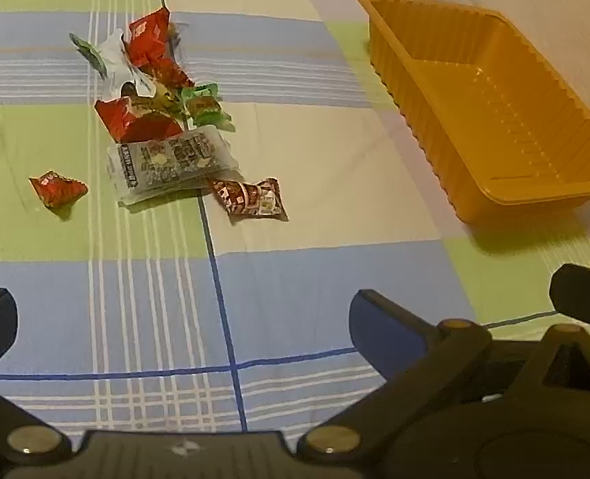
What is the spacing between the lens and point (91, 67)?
1.296 ft

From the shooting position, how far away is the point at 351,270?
1.126ft

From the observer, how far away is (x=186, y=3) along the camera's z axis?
1.623ft

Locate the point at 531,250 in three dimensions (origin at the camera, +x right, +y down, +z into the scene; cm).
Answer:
(20.3, 1.5, 40.1)

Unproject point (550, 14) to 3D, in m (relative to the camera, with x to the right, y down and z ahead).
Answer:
(0.348, -0.269, 0.559)

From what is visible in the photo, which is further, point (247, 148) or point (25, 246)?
point (247, 148)

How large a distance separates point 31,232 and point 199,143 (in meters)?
0.130

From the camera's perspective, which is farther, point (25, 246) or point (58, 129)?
point (58, 129)

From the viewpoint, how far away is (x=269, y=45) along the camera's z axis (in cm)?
47.8

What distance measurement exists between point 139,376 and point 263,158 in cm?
19.3

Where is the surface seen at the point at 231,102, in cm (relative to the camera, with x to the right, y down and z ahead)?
(-5.2, -11.5, 41.3)

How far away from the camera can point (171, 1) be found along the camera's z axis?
19.31 inches

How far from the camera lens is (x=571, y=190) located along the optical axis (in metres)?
0.357

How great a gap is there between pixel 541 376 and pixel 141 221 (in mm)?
283

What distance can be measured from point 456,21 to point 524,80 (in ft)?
0.326

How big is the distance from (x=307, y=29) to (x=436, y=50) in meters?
0.148

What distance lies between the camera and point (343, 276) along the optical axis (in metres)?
0.338

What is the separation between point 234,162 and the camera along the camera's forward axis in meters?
0.354

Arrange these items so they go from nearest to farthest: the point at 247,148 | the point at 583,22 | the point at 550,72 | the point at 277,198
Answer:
1. the point at 277,198
2. the point at 247,148
3. the point at 550,72
4. the point at 583,22

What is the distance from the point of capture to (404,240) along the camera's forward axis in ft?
1.218

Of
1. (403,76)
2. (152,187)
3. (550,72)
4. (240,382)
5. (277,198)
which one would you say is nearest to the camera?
(240,382)

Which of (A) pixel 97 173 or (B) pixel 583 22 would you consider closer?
(A) pixel 97 173

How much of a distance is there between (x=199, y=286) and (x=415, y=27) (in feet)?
1.209
